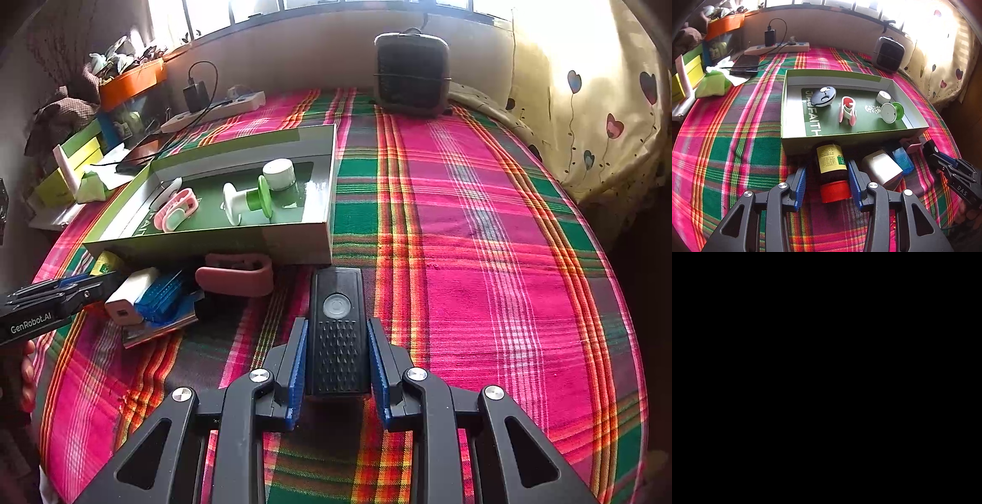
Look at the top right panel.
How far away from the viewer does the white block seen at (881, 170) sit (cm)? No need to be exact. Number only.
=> 11
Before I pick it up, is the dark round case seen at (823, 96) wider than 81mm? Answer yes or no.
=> no
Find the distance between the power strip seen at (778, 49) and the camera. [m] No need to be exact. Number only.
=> 0.32
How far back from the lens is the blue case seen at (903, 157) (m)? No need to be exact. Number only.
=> 0.12
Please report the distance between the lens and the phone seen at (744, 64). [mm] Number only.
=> 219
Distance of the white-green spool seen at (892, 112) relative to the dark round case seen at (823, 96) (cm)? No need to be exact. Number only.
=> 11
